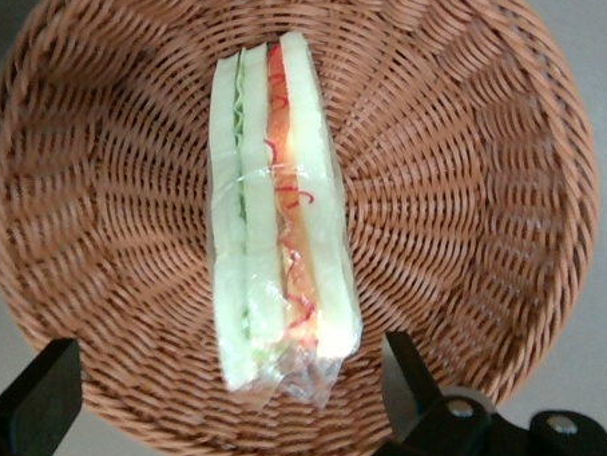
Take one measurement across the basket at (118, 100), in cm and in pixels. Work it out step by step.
True size ~ 28.9 cm
Edge pixels: (9, 311), (559, 53)
Size in pixels = sqrt((559 - 9)**2 + (311 - 53)**2) = 608 px
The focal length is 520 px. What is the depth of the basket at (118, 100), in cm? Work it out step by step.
Distance = focal length * true size / size in pixels = 520 * 28.9 / 608 = 24.7 cm
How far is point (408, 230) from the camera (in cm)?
28.4
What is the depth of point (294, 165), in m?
0.21
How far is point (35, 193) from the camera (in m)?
0.26
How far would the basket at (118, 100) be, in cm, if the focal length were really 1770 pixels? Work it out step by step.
Distance = focal length * true size / size in pixels = 1770 * 28.9 / 608 = 84.1 cm
